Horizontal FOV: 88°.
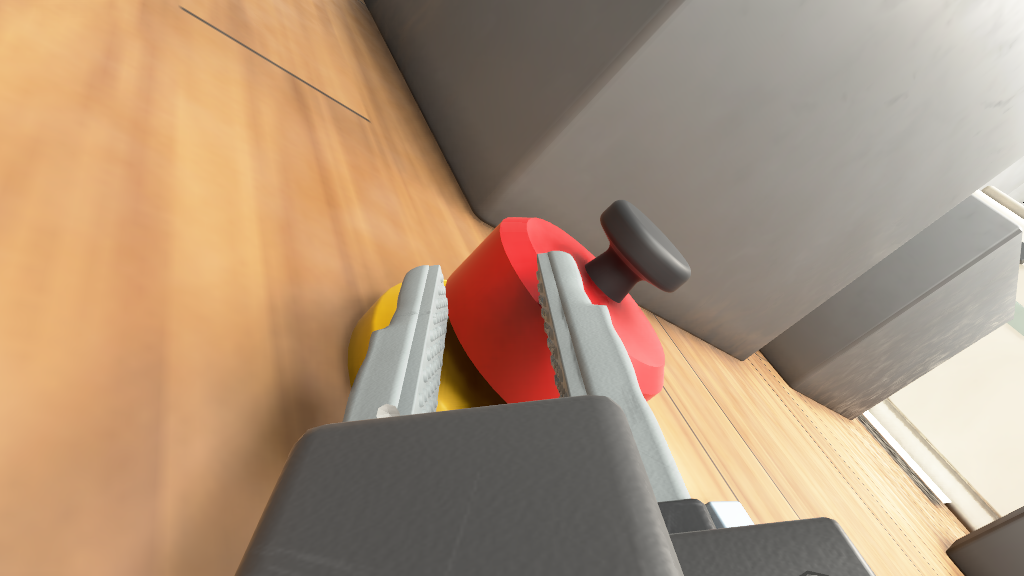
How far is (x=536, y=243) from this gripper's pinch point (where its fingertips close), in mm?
30

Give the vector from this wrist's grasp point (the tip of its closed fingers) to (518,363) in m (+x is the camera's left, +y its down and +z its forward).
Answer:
(-0.009, 0.027, 0.008)

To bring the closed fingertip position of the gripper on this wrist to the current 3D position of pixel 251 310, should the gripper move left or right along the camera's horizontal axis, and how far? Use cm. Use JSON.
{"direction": "left", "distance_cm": 8.4}

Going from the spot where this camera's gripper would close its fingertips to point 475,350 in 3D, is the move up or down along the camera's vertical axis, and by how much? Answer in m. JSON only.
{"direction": "down", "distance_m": 0.023}

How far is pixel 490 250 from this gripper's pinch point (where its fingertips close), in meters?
0.026

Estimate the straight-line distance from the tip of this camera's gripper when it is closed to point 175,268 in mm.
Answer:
104

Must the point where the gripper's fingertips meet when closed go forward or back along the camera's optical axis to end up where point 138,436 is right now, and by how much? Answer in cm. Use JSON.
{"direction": "back", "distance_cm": 3.8}

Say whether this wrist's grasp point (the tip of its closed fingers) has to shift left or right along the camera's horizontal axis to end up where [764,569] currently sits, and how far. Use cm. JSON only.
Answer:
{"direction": "right", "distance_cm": 3.3}

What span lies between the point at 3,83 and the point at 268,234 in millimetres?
93

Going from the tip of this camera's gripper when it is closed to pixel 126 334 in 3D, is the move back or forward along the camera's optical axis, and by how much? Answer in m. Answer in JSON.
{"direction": "back", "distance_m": 0.022}

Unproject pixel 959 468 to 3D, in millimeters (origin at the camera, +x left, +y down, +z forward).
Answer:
(-1515, 611, 1803)

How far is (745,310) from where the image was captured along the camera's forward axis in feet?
2.345

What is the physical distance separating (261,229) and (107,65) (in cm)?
9.5

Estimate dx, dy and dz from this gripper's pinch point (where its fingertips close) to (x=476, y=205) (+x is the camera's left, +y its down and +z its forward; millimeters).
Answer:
(21, -63, 248)

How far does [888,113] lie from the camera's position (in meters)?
0.515

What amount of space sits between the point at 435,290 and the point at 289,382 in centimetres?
6.6

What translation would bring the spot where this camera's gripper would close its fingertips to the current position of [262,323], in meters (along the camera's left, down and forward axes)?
(0.080, 0.014, 0.016)

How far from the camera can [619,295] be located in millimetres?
201

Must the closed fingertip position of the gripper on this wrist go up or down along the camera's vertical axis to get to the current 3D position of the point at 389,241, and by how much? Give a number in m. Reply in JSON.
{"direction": "up", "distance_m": 0.024}

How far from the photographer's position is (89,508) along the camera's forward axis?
0.114 metres
